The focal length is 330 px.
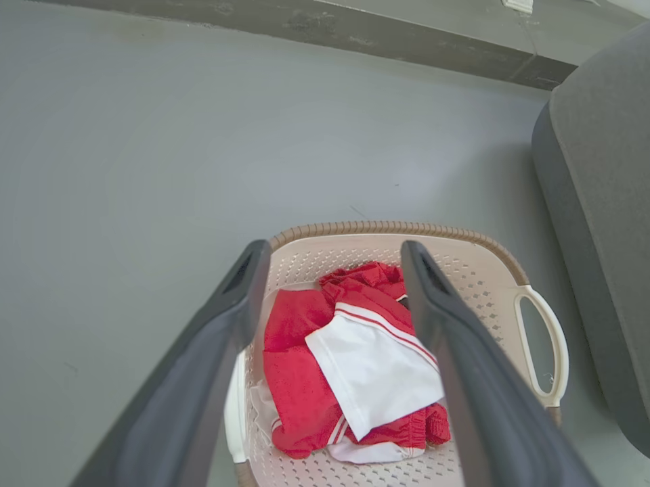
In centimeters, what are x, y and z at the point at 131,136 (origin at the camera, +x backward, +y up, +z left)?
(-40.5, 13.5, 24.3)

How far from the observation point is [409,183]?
1.704 feet

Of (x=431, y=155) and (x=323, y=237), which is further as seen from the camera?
(x=431, y=155)

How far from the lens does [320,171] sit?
0.476 meters

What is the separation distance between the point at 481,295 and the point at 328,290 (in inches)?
6.41

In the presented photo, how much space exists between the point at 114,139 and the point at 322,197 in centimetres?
27.4

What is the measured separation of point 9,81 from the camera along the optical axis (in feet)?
1.233

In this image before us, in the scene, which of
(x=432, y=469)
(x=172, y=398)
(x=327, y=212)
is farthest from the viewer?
(x=327, y=212)

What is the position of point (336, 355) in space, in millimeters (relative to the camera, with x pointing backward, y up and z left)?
(-319, -107, -11)

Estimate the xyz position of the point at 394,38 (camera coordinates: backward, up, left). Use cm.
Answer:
(-54.5, 34.9, -11.8)

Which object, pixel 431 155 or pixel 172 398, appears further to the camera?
pixel 431 155

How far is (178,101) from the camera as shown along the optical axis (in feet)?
1.434

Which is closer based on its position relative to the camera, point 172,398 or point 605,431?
point 172,398

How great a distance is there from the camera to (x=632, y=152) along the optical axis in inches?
14.40

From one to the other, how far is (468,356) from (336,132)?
47.8cm

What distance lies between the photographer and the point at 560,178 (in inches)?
17.80

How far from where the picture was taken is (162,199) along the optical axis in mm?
396

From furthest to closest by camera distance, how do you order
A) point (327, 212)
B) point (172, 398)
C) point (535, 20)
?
1. point (535, 20)
2. point (327, 212)
3. point (172, 398)

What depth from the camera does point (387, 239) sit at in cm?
33.5

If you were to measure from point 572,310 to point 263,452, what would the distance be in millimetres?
522

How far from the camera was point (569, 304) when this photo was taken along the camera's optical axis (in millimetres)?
532

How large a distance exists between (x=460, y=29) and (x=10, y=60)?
67.3cm

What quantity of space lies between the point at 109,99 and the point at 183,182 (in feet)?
0.486
